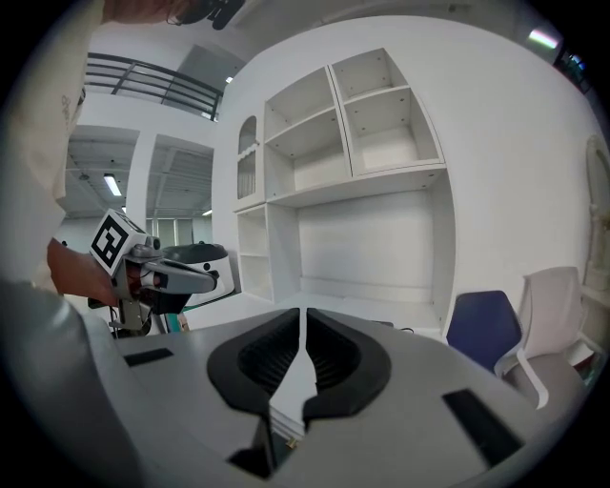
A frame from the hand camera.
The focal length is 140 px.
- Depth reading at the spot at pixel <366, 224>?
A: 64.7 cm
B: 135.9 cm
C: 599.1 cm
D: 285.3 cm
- A
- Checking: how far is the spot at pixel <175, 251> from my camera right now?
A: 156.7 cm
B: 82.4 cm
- B
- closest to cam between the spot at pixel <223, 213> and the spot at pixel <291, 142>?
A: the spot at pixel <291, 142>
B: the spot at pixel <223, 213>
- A
